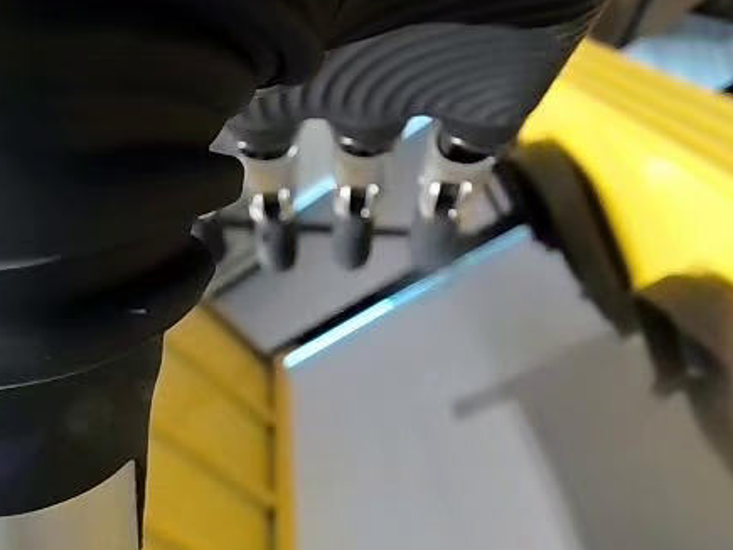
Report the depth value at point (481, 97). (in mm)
Point (481, 97) sits about 111 mm away.

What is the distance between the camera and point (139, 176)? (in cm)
It's 5.7 cm away.

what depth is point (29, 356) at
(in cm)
Depth: 5.6 cm.

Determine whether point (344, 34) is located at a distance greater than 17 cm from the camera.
No.

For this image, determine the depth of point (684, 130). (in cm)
Somewhere near 38.3 cm.

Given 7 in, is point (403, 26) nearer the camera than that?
Yes.

